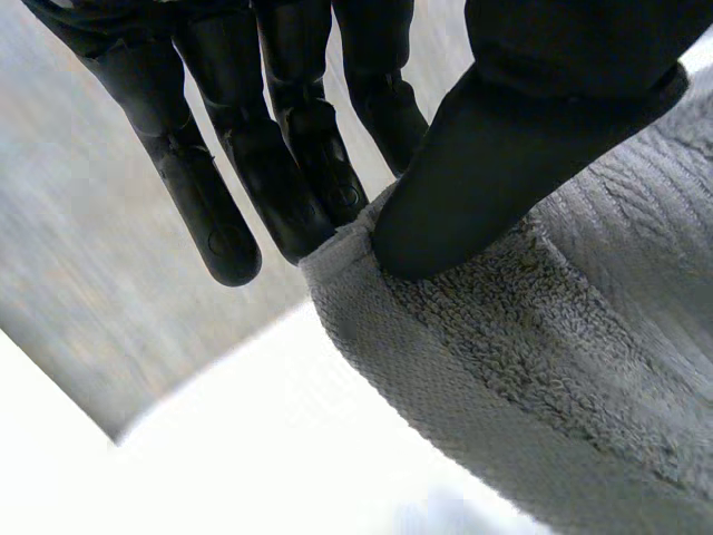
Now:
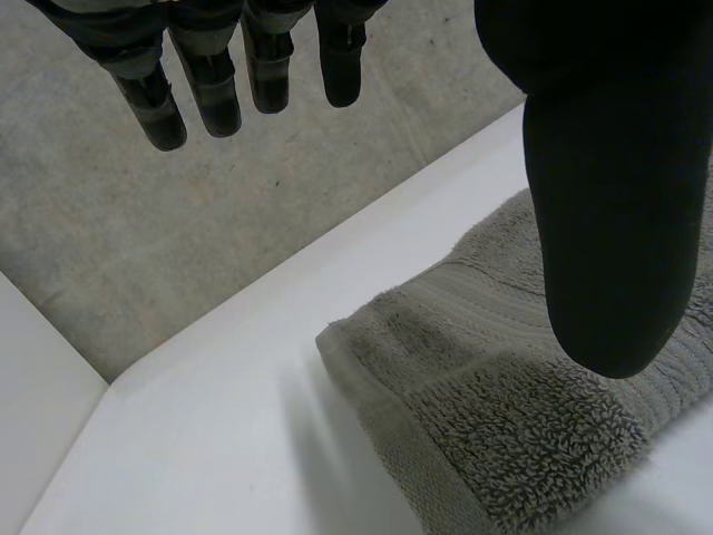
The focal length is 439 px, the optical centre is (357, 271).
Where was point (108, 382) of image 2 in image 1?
[111, 436]
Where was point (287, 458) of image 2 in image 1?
out of view
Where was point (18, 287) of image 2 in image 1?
[24, 349]
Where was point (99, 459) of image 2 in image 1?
out of view
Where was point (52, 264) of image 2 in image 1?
[60, 326]
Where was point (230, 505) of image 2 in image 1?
out of view
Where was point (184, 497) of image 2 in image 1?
out of view
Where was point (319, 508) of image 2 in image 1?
out of view
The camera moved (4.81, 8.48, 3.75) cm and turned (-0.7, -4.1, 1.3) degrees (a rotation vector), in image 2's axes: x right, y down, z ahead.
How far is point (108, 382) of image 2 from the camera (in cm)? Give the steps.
Same point in image 1: (111, 436)
Lens distortion: small
Without the rotation = (111, 436) rotated by (0.7, 4.1, -1.3) degrees = (155, 429)
Shift in x = 155 - 108 = 47 px
Pixels from centre = 155 - 357 = -202 px
Depth = (focal length * move right - pixels from centre * move ahead) / shift = (439 * 4.81 - (-202) * 3.75) / 47 = (2111.59 - (-757.5)) / 47 = 2869.09 / 47 = 61.0 cm
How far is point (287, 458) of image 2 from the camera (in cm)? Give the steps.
Same point in image 1: out of view, so can't triangulate
Depth ≈ 22.9 cm
